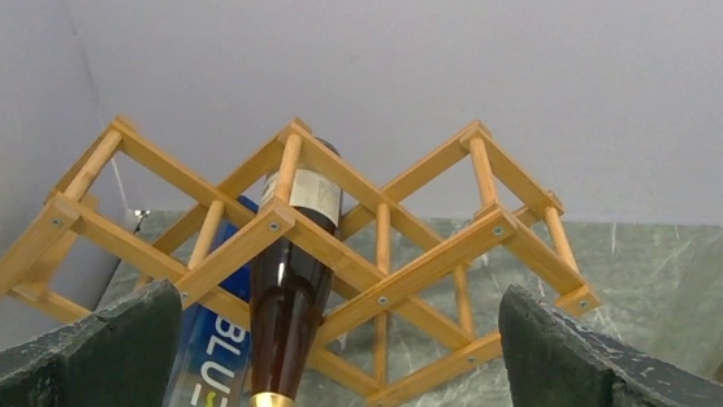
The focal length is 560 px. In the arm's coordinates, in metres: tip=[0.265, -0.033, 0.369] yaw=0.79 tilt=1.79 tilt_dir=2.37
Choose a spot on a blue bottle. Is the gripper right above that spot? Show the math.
Blue bottle: pixel (203, 388)
Going straight down, the gripper lands: below the image
Gap right in the image ≈ -0.113 m
Gap up in the image ≈ 0.158 m
Image right, in the arm's axes = (cos(yaw), sin(yaw)) = (cos(0.79), sin(0.79)) = (0.704, 0.710)
Image up, in the arm's axes = (-sin(yaw), cos(yaw)) = (-0.710, 0.704)
Move = gap right × image right + gap up × image up = -0.113 × (0.704, 0.710) + 0.158 × (-0.710, 0.704) = (-0.192, 0.031) m
New position = tip + move = (0.265, -0.033) + (-0.192, 0.031) = (0.073, -0.002) m
Distance to move = √((-0.192)² + 0.031²) = 0.194 m
Lined up (within 0.02 m)? 0.194 ≥ 0.02, so no
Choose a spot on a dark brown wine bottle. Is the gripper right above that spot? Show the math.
Dark brown wine bottle: pixel (286, 290)
Going straight down, the gripper lands: below the image
Gap right in the image ≈ -0.050 m
Gap up in the image ≈ 0.205 m
Image right, in the arm's axes = (cos(yaw), sin(yaw)) = (cos(0.79), sin(0.79)) = (0.704, 0.710)
Image up, in the arm's axes = (-sin(yaw), cos(yaw)) = (-0.710, 0.704)
Move = gap right × image right + gap up × image up = -0.050 × (0.704, 0.710) + 0.205 × (-0.710, 0.704) = (-0.181, 0.109) m
New position = tip + move = (0.265, -0.033) + (-0.181, 0.109) = (0.084, 0.076) m
Distance to move = √((-0.181)² + 0.109²) = 0.211 m
Lined up (within 0.02 m)? 0.211 ≥ 0.02, so no
